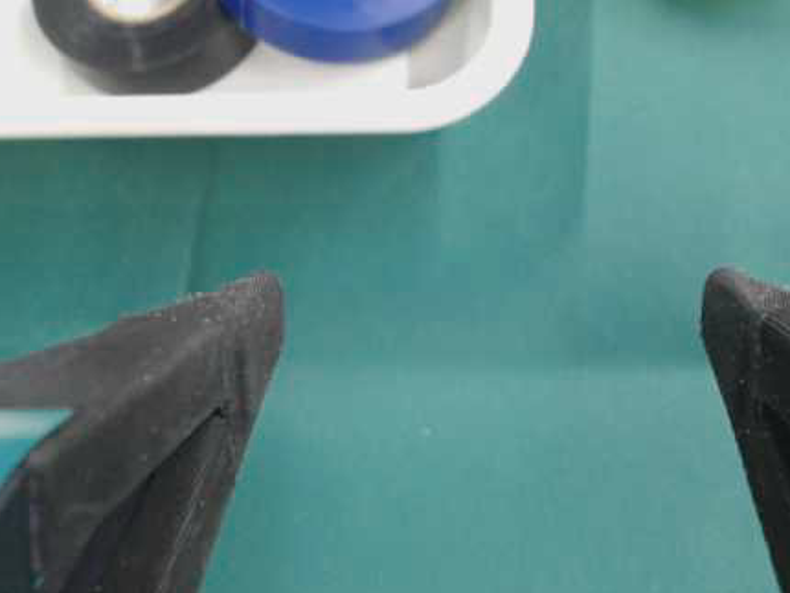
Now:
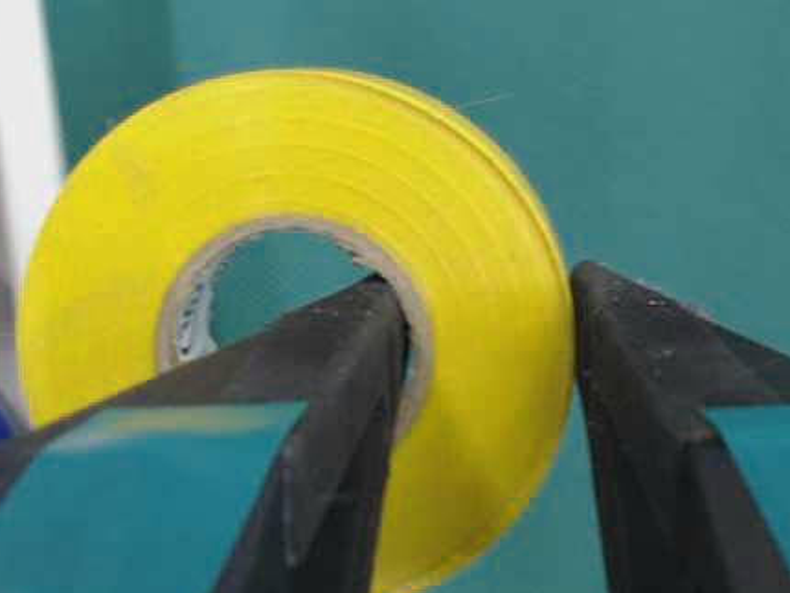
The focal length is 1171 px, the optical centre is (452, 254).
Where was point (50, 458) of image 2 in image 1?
on the gripper
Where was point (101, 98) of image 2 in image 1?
out of view
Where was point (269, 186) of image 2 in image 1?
out of view
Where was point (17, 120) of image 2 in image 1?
out of view
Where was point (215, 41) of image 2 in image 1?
out of view
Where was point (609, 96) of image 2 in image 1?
out of view
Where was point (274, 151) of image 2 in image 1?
out of view
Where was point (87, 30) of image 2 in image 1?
out of view
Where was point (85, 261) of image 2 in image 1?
out of view
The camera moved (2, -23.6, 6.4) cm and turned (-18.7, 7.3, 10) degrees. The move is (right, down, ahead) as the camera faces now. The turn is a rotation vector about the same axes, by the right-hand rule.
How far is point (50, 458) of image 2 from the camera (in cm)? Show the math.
Same point in image 1: it moves with the camera, so can't triangulate
Estimated depth ≈ 8.1 cm
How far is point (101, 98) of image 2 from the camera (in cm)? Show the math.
Same point in image 1: out of view, so can't triangulate
Estimated depth ≈ 24.7 cm
